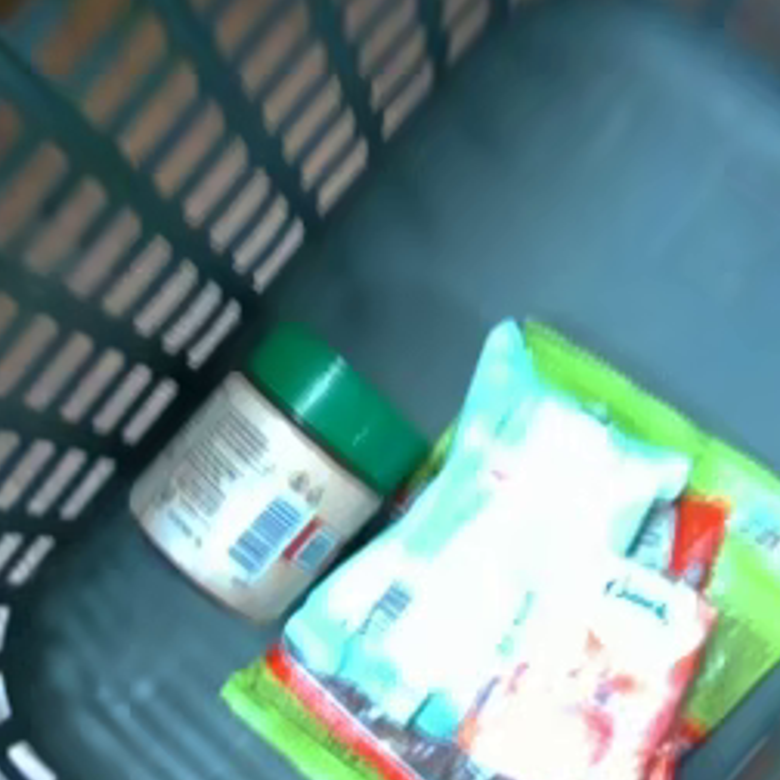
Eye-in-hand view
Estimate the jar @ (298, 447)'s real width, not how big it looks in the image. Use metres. around 0.081 metres
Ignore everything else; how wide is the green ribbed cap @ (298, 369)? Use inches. around 0.9 inches
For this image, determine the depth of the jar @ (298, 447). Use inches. around 12.2 inches
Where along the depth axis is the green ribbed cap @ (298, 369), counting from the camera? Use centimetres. around 31.3 centimetres
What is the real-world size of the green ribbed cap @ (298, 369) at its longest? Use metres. around 0.062 metres
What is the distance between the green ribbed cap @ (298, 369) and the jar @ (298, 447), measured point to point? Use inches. around 1.0 inches
